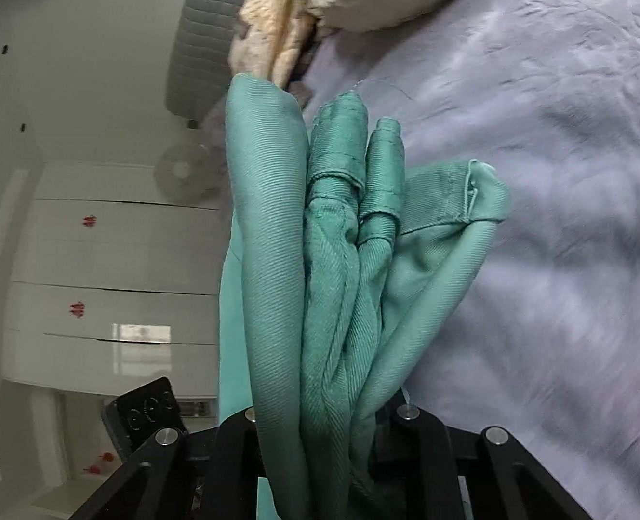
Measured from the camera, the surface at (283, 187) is 7.6 centimetres away.
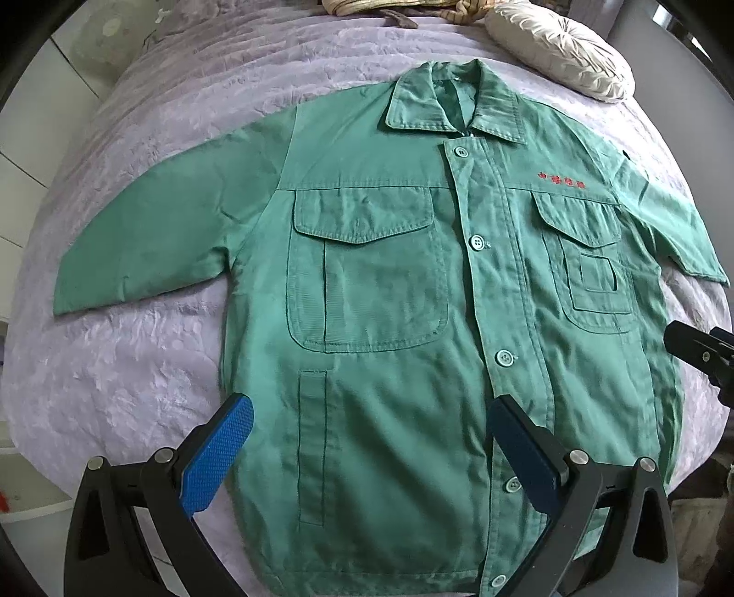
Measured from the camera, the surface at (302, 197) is 25.3 centimetres away.
